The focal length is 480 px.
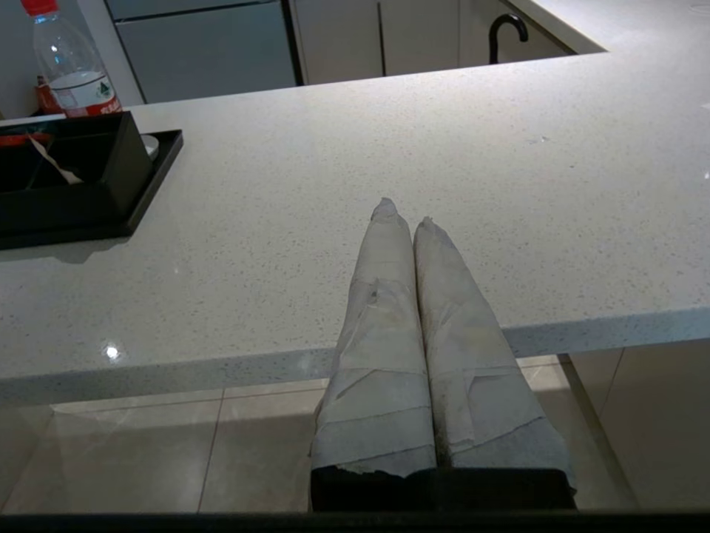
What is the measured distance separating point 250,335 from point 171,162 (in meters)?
0.353

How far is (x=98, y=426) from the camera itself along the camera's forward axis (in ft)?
4.493

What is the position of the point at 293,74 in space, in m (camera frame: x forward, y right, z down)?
(1.934, -0.241, -0.767)

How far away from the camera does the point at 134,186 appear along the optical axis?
0.553 m

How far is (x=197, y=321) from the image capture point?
41.6cm

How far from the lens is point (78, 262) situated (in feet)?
1.650

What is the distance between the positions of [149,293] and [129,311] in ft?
0.080

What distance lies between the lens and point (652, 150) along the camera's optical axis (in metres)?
0.549

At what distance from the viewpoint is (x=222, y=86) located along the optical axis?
6.391ft

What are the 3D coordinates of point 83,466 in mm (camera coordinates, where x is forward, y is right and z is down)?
(1285, -717, 527)

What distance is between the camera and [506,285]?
408mm

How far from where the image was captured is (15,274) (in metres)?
0.499

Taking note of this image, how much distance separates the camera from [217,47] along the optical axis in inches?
72.94

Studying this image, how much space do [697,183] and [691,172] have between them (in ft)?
0.070

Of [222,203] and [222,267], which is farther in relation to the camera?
[222,203]

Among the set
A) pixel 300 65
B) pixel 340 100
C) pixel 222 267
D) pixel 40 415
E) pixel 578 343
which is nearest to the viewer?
pixel 578 343

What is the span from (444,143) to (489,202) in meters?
0.141

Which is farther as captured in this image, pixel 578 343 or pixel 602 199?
pixel 602 199

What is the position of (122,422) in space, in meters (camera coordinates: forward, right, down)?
(1.372, -0.654, 0.439)

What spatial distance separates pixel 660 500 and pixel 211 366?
98.7 cm

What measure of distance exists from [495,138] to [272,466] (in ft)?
3.207

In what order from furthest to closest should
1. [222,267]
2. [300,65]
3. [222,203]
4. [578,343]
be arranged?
[300,65], [222,203], [222,267], [578,343]

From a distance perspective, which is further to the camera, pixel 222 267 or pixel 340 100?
pixel 340 100
